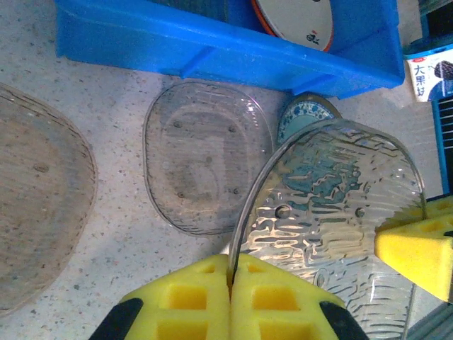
Q1. Does the speckled cream round plate seen at <47, 168> lie closer than 29 cm to the tips of the claw?
A1. yes

